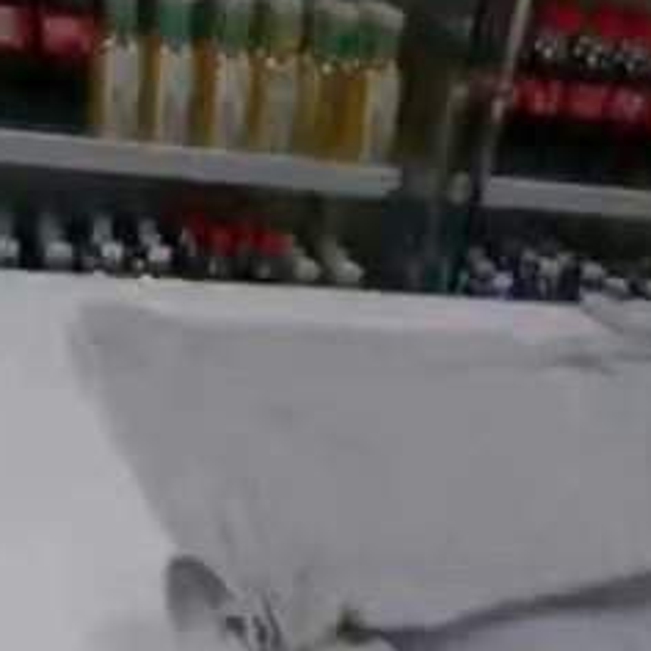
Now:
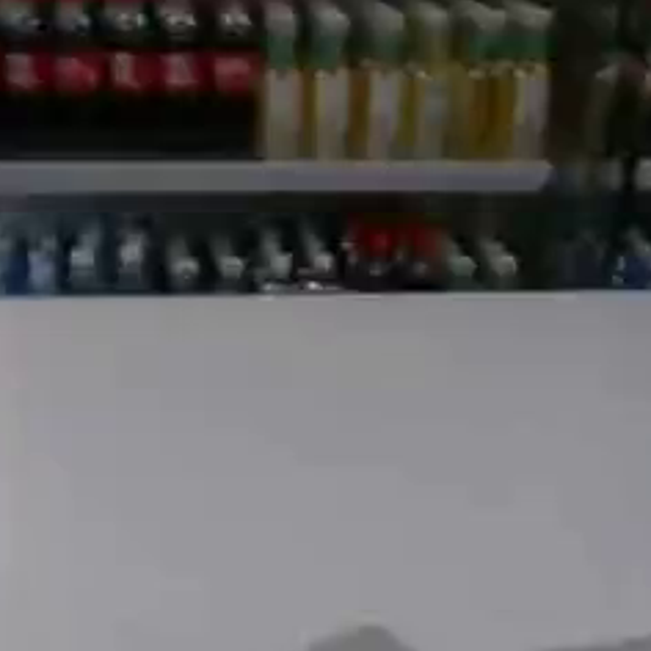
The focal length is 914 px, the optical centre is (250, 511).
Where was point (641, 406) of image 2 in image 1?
[537, 435]
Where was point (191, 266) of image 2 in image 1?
[12, 247]
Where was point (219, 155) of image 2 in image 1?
[46, 125]
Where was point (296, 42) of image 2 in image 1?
[138, 9]
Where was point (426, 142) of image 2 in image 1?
[271, 134]
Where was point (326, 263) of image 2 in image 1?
[164, 255]
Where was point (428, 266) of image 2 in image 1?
[272, 267]
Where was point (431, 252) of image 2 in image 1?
[275, 252]
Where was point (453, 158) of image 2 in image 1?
[299, 155]
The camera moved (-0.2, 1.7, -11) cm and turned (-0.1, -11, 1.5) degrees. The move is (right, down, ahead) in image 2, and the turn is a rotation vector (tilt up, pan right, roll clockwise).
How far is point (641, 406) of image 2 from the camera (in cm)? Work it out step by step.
Same point in image 1: (537, 435)
Lens distortion: small
With the camera's turn undone = (537, 435) rotated by (0.1, 11, -1.5) degrees = (743, 416)
Shift in x = 743 - 641 = 102 px
Pixels from centre = 743 - 250 = 493 px
Depth = (focal length * move right - pixels from centre * move ahead) / shift = (914 * (-0.2) - 493 * (-11)) / 102 = (-182.8 - (-5423)) / 102 = 5240.2 / 102 = 51.4 cm
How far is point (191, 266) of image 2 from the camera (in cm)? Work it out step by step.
Same point in image 1: (12, 247)
Lens distortion: small
With the camera's turn undone = (12, 247) rotated by (0.1, 11, -1.5) degrees = (186, 257)
Shift in y = 257 - 266 = -9 px, too small to triangulate
Estimated depth ~ 138.3 cm
